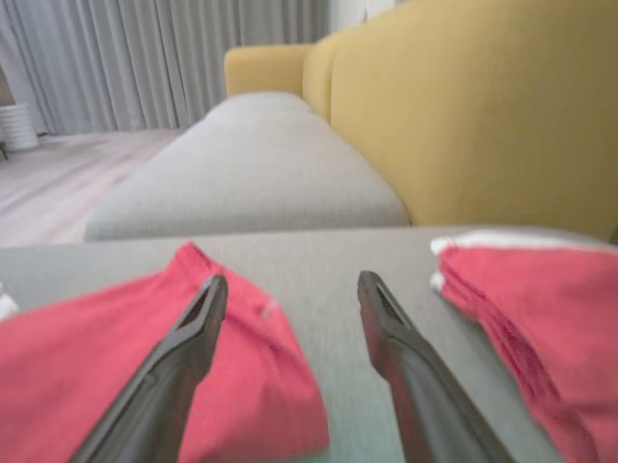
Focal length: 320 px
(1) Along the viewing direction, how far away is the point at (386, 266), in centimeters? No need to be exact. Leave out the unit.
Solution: 29
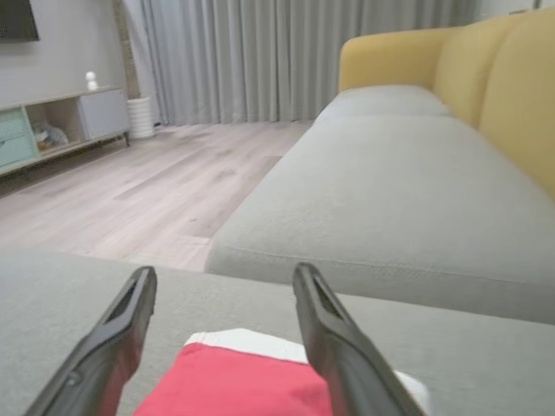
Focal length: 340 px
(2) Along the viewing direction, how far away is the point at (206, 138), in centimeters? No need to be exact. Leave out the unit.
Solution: 313
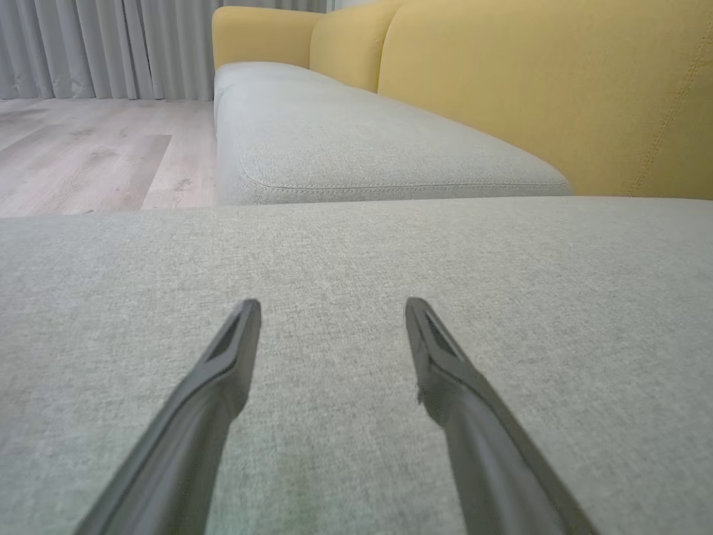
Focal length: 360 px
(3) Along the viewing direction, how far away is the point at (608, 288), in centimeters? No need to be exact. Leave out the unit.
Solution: 20
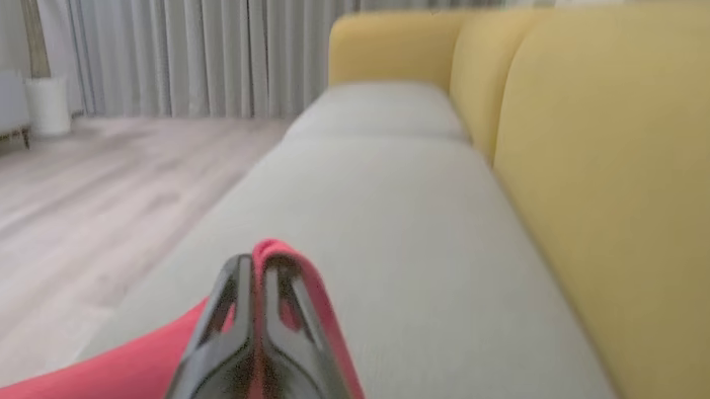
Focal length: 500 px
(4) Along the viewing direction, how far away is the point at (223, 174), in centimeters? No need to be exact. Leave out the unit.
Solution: 227
